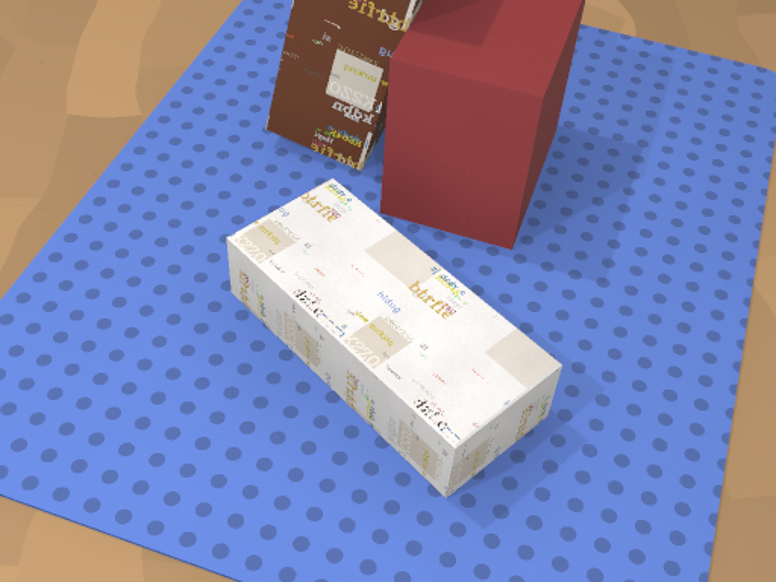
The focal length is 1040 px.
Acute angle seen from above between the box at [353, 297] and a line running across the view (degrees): 48°
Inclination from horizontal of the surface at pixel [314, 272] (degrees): 0°
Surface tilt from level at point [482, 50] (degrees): 0°
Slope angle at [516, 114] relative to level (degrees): 90°
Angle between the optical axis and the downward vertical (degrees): 41°
